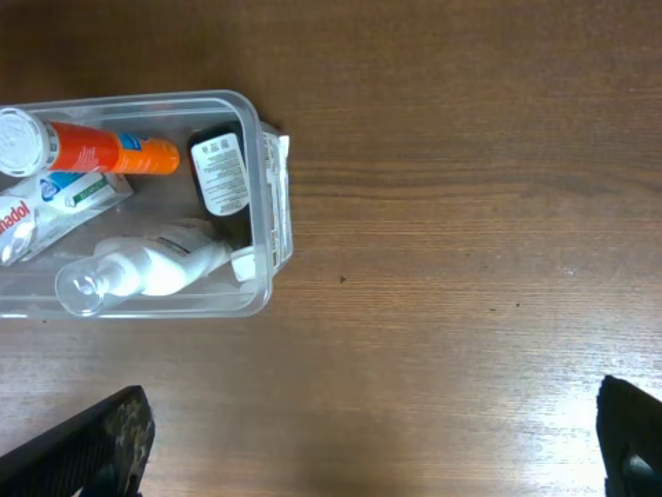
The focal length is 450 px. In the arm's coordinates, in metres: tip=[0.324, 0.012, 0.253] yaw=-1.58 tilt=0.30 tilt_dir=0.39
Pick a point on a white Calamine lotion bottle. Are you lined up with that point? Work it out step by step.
White Calamine lotion bottle: at (149, 267)
Going straight down, the gripper lands at: (396, 241)
Error right in the picture ≈ -0.144 m
Error up in the picture ≈ -0.005 m
Picture right, in the arm's axes = (cos(yaw), sin(yaw)) = (cos(-1.58), sin(-1.58)) = (-0.009, -1.000)
Picture up, in the arm's axes = (-sin(yaw), cos(yaw)) = (1.000, -0.009)
Move = error right × picture right + error up × picture up = -0.144 × (-0.009, -1.000) + (-0.005) × (1.000, -0.009) = (-0.004, 0.144) m
Target = tip + move = (0.324, 0.012) + (-0.004, 0.144) = (0.320, 0.156) m
Distance to move = √((-0.004)² + 0.144²) = 0.144 m
Lined up (within 0.02 m)? 0.144 ≥ 0.02, so no
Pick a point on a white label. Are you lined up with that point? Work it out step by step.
White label: at (217, 158)
Going straight down, the gripper lands at: (396, 241)
Error right in the picture ≈ -0.127 m
Error up in the picture ≈ 0.062 m
Picture right, in the arm's axes = (cos(yaw), sin(yaw)) = (cos(-1.58), sin(-1.58)) = (-0.009, -1.000)
Picture up, in the arm's axes = (-sin(yaw), cos(yaw)) = (1.000, -0.009)
Move = error right × picture right + error up × picture up = -0.127 × (-0.009, -1.000) + 0.062 × (1.000, -0.009) = (0.063, 0.126) m
Target = tip + move = (0.324, 0.012) + (0.063, 0.126) = (0.387, 0.138) m
Distance to move = √(0.063² + 0.126²) = 0.141 m
Lined up (within 0.02 m)? 0.141 ≥ 0.02, so no
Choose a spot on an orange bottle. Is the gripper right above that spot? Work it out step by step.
Orange bottle: at (33, 145)
Going straight down, the gripper lands at: (396, 241)
Error right in the picture ≈ -0.182 m
Error up in the picture ≈ 0.064 m
Picture right, in the arm's axes = (cos(yaw), sin(yaw)) = (cos(-1.58), sin(-1.58)) = (-0.009, -1.000)
Picture up, in the arm's axes = (-sin(yaw), cos(yaw)) = (1.000, -0.009)
Move = error right × picture right + error up × picture up = -0.182 × (-0.009, -1.000) + 0.064 × (1.000, -0.009) = (0.066, 0.181) m
Target = tip + move = (0.324, 0.012) + (0.066, 0.181) = (0.390, 0.193) m
Distance to move = √(0.066² + 0.181²) = 0.193 m
Lined up (within 0.02 m)? 0.193 ≥ 0.02, so no
